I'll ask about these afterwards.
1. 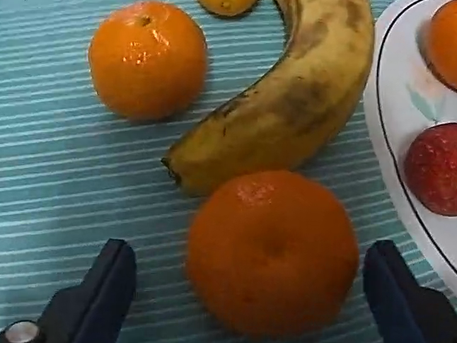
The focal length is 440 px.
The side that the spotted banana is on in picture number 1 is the right.
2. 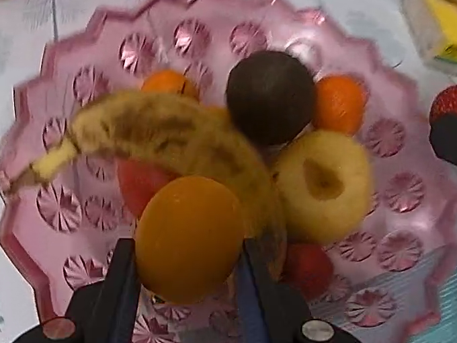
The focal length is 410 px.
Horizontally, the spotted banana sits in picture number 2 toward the left.
